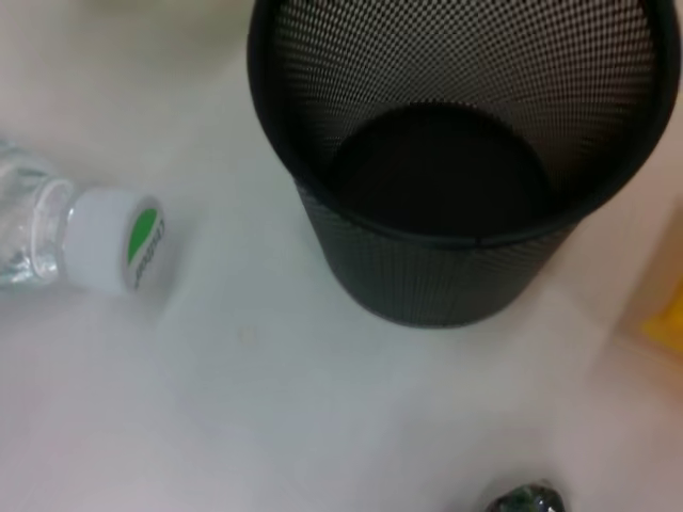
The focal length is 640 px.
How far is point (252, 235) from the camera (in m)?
0.229
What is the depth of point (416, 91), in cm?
22.0
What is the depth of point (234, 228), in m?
0.231
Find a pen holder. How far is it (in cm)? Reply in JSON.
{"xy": [460, 159], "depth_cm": 22.4}
